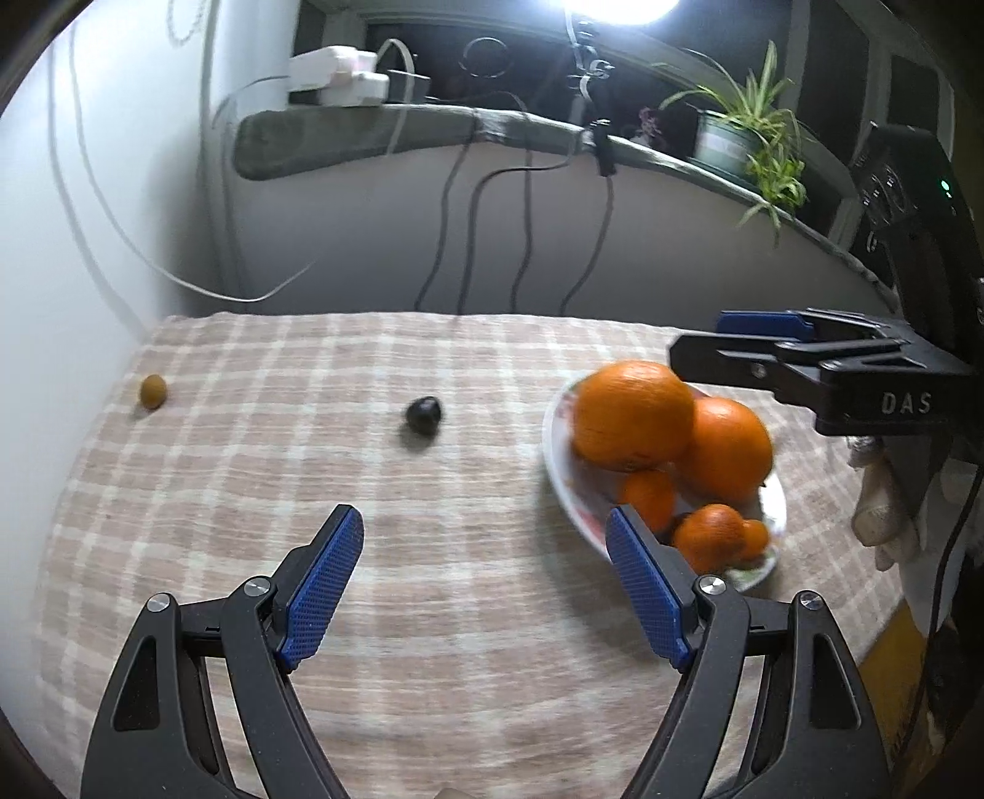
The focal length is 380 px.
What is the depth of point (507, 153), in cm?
36.1
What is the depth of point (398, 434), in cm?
23.9
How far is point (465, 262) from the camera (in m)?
0.457
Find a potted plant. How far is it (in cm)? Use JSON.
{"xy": [751, 142], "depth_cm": 35.5}
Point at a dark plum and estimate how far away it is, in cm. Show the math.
Pixel: (423, 415)
Opposite edges: (423, 397), (423, 435)
Size in the image = 435 - 397 = 38 px
Physical size ~ 2.4 cm
Depth = focal length * physical size / size in the image = 380 * 2.4 / 38 = 24.0 cm
